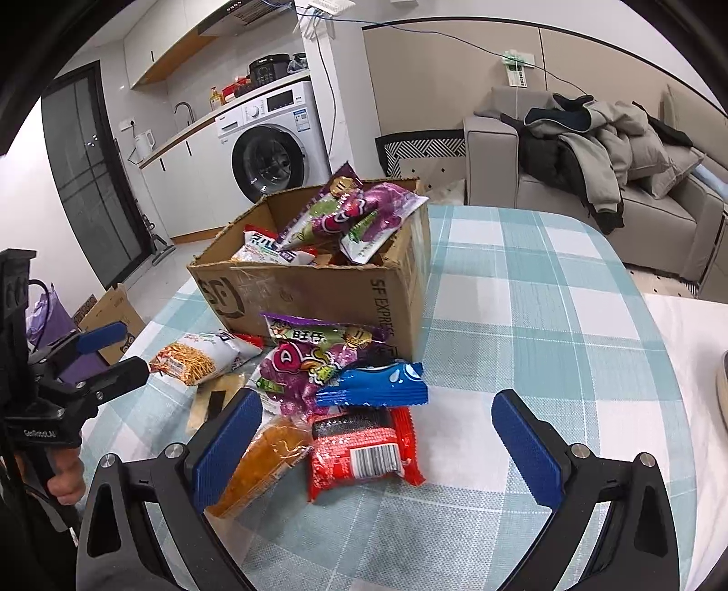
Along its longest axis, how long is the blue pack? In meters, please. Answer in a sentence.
The real-world length of the blue pack comes to approximately 0.062 meters.
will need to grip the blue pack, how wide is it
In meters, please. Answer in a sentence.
The width across the blue pack works out to 0.022 meters.
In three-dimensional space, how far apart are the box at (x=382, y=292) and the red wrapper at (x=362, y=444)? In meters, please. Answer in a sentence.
Measured point to point, the box at (x=382, y=292) and the red wrapper at (x=362, y=444) are 0.091 meters apart.
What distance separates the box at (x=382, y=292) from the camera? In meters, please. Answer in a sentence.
The distance from the camera to the box at (x=382, y=292) is 0.167 meters.
